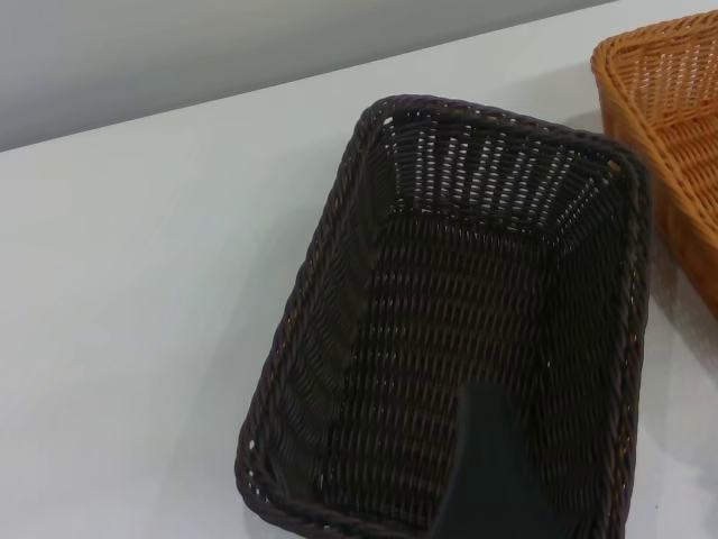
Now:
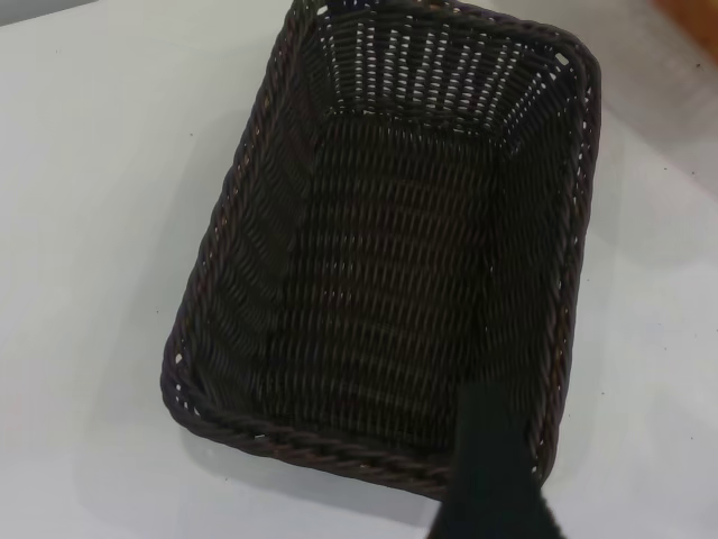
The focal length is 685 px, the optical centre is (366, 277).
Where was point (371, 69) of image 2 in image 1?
[431, 172]
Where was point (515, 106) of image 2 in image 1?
[568, 207]
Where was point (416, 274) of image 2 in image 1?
[474, 367]
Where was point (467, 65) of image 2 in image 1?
[522, 170]
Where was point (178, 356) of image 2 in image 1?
[252, 442]
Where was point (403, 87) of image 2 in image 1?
[460, 188]
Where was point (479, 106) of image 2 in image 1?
[533, 206]
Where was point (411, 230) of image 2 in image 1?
[468, 324]
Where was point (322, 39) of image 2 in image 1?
[387, 146]
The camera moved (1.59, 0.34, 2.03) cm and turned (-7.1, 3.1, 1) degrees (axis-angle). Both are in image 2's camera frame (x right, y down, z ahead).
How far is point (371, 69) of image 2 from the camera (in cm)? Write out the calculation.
Same point in image 1: (431, 172)
Lens distortion: small
Without the rotation = (431, 172) rotated by (7.1, -3.1, -1) degrees = (392, 83)
Shift in x = 392 - 371 = 21 px
Pixels from centre = 392 - 366 = 26 px
Depth = (focal length · move right - pixels from centre · move ahead) / shift = (685 · 1.59 - 26 · 2.03) / 21 = (1089.15 - 52.78) / 21 = 1036.37 / 21 = 49.4 cm
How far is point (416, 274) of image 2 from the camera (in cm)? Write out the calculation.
Same point in image 1: (474, 367)
Lens distortion: small
Without the rotation = (474, 367) rotated by (7.1, -3.1, -1) degrees = (436, 280)
Shift in x = 436 - 416 = 20 px
Pixels from centre = 436 - 366 = 70 px
Depth = (focal length · move right - pixels from centre · move ahead) / shift = (685 · 1.59 - 70 · 2.03) / 20 = (1089.15 - 142.1) / 20 = 947.05 / 20 = 47.4 cm
